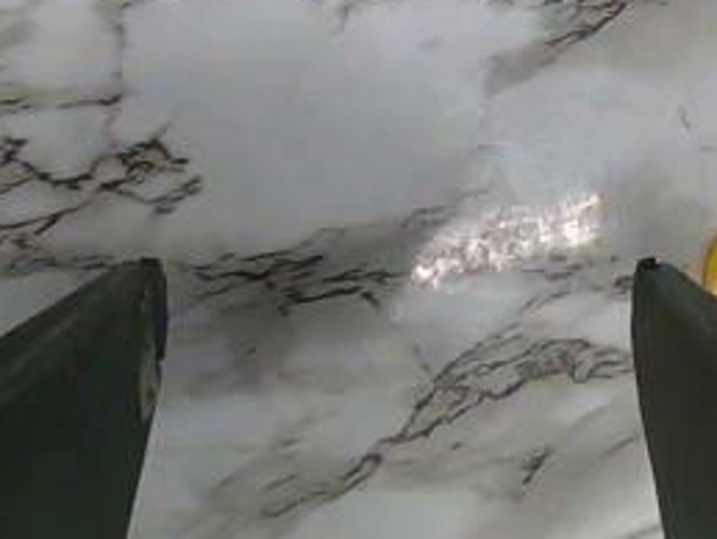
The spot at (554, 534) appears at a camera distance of 20 cm.
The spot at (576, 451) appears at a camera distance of 20 cm.
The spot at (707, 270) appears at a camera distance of 19 cm.
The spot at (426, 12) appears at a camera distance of 17 cm.
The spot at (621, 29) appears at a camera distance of 18 cm.
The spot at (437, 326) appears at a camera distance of 18 cm.
